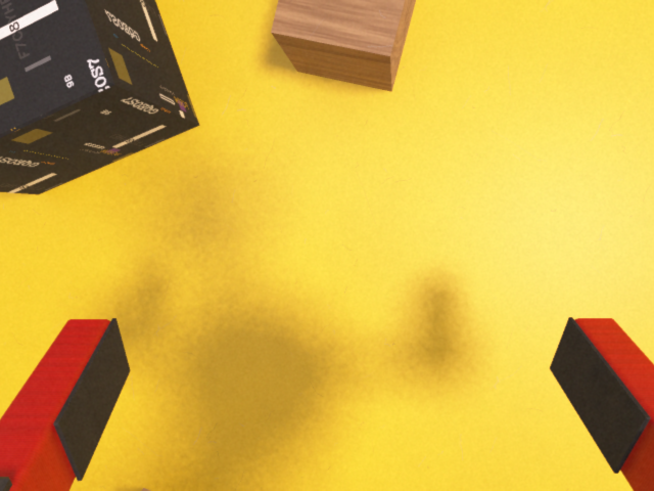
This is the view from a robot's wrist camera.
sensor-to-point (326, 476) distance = 20.6cm.
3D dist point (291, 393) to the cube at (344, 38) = 14.8cm.
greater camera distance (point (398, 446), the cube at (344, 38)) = Point (398, 446).
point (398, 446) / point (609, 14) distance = 19.5cm.
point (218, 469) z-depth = 21.4cm.
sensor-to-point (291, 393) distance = 20.6cm.
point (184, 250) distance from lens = 21.0cm.
